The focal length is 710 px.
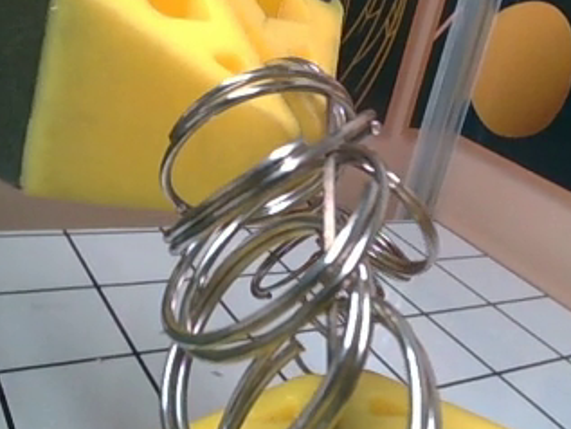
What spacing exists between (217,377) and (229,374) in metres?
0.012

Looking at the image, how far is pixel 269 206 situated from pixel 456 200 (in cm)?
94.1

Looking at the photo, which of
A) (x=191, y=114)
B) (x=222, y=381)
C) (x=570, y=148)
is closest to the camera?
(x=191, y=114)

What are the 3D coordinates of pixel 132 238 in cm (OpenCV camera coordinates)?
(-15.3, 2.3, 72.5)

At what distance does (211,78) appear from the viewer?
0.304 ft

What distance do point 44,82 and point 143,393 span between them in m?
0.445

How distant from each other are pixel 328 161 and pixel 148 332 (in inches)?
20.29

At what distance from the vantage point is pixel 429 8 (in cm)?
91.3

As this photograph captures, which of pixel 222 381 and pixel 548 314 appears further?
pixel 548 314

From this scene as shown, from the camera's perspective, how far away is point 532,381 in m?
0.644

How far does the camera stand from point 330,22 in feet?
0.382

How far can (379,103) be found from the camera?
3.089 feet

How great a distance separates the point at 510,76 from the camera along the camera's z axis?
2.993ft

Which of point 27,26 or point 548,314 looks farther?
point 548,314

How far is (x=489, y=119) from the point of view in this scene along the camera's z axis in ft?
3.107

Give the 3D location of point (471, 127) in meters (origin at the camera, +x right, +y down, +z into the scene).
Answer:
(0.258, -0.122, 0.972)

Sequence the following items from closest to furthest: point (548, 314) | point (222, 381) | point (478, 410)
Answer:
point (222, 381), point (478, 410), point (548, 314)

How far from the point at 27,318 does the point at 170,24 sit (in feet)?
1.682

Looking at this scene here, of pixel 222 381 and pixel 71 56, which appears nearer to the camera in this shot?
pixel 71 56

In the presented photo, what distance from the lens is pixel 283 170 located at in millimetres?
89

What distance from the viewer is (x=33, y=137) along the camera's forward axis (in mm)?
100

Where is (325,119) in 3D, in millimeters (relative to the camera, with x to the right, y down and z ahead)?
(6, -13, 100)

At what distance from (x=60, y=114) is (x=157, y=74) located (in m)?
0.015
